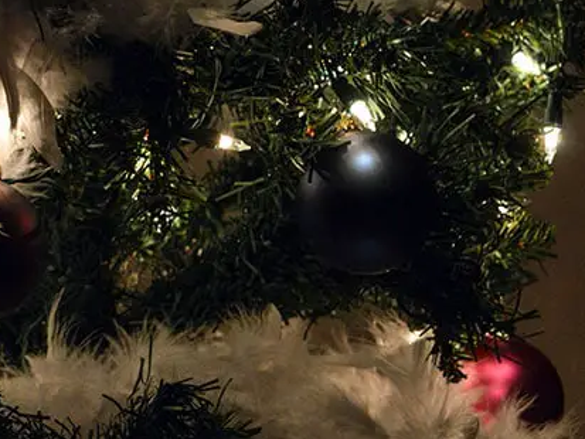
Tell me the width of the black ornament ball at (367,204) in the real world. [metres] Number only. 0.06
